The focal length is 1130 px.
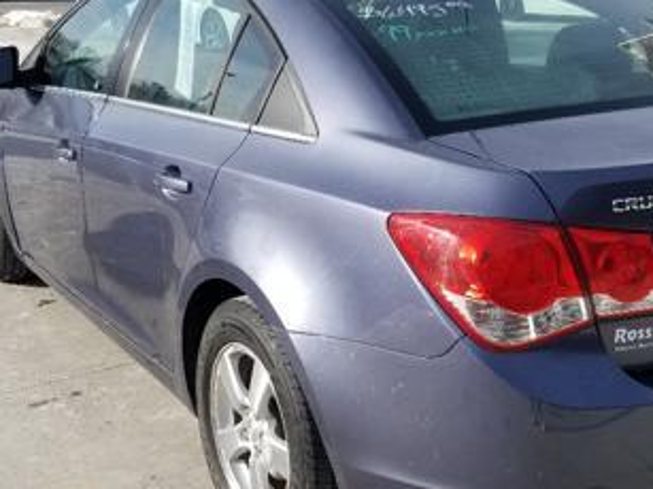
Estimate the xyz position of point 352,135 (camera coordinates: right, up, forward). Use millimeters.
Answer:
(61, 259, 2678)

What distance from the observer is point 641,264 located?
228 centimetres

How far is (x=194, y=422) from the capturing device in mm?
3936

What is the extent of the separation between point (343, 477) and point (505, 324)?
0.59 meters

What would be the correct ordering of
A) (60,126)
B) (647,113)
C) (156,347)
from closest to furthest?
(647,113), (156,347), (60,126)

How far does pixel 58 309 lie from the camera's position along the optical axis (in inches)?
201

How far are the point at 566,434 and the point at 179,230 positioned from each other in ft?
4.41

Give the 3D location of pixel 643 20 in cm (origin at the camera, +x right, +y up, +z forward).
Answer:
(95, 67, 334)

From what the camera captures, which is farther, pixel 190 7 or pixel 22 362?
pixel 22 362

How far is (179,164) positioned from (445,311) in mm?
1164

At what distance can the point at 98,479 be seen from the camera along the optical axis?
3.55m

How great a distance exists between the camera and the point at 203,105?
3302 millimetres

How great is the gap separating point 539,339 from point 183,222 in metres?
1.23

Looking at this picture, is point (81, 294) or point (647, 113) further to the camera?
point (81, 294)

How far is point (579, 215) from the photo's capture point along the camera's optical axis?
88.6 inches

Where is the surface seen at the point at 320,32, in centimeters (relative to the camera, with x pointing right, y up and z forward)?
(-2, 55, 295)

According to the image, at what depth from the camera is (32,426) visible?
3948 mm

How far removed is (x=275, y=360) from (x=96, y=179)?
1.33 m

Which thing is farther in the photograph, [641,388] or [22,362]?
[22,362]

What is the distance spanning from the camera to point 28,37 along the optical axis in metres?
18.2

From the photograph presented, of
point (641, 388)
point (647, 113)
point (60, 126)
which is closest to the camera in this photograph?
point (641, 388)

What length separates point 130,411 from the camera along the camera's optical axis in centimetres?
403

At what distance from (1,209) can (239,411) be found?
2.37 meters
